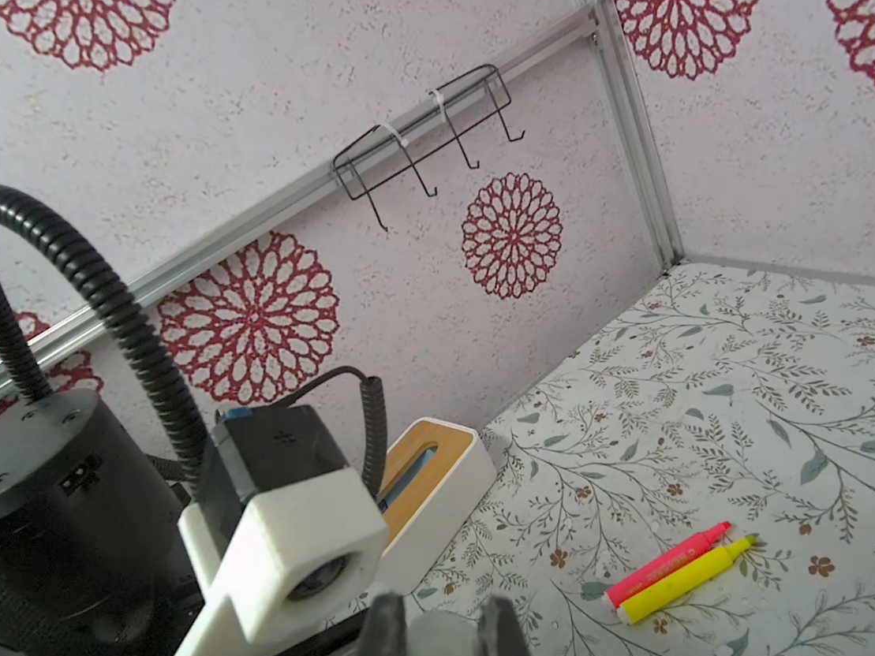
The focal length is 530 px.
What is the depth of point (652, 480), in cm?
52.2
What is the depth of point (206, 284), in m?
0.61
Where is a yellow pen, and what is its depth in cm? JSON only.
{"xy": [714, 561], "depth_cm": 42.0}
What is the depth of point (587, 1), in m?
0.72
